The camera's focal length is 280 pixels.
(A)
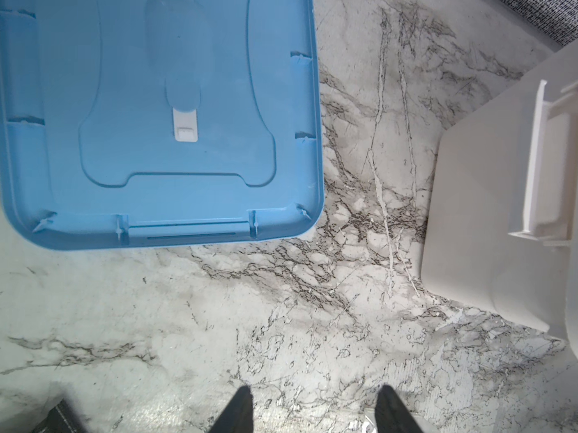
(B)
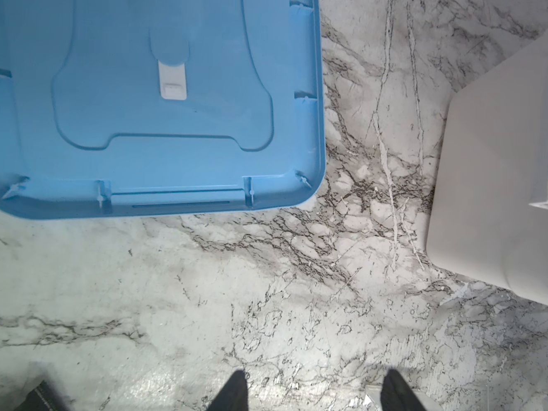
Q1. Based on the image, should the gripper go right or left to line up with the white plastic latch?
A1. left

